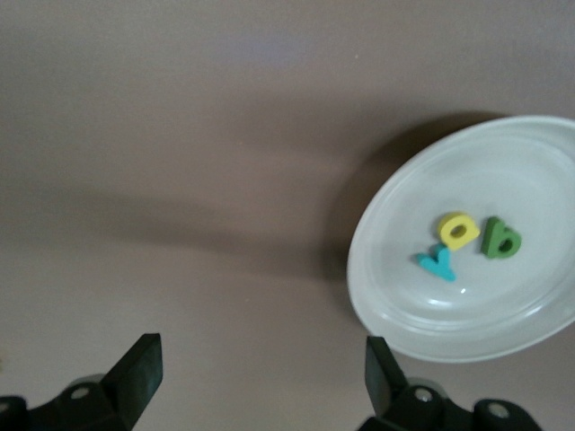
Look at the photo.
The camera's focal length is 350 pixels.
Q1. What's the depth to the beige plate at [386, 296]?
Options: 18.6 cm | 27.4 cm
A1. 27.4 cm

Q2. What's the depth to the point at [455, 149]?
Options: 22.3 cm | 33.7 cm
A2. 22.3 cm

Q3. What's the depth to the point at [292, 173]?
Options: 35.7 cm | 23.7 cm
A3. 23.7 cm

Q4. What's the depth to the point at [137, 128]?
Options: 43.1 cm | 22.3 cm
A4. 22.3 cm

